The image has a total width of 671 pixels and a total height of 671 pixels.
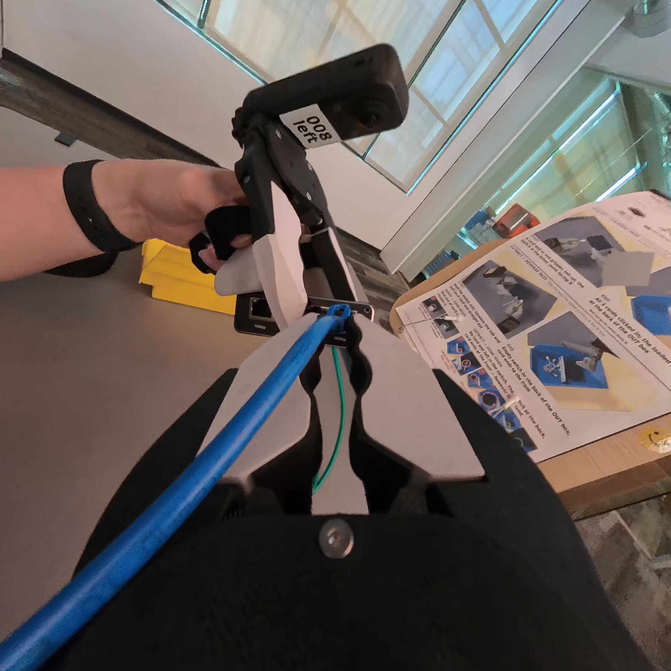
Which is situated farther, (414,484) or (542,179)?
(542,179)

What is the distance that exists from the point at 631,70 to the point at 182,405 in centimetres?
373.0

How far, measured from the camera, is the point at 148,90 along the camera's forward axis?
2078mm

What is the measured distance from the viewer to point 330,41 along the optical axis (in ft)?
7.288

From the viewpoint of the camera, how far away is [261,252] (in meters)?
0.157

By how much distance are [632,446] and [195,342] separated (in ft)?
1.696

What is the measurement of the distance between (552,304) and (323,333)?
399mm

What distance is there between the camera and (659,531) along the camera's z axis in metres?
3.196

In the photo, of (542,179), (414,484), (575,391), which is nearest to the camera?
(414,484)

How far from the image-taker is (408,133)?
9.440ft

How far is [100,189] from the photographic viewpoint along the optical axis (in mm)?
217

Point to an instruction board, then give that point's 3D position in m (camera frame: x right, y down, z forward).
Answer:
[538, 326], at (0.266, -0.011, 0.380)

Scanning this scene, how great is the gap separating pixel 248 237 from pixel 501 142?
358.3 cm

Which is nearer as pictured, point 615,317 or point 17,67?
point 615,317

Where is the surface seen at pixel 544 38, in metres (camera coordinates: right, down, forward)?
(1.825, -2.590, 2.524)

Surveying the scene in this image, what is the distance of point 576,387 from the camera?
13.11 inches

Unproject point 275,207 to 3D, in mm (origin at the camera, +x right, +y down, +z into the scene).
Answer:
(-34, -72, 165)

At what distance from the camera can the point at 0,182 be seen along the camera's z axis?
0.211 meters

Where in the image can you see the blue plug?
[338, 311]
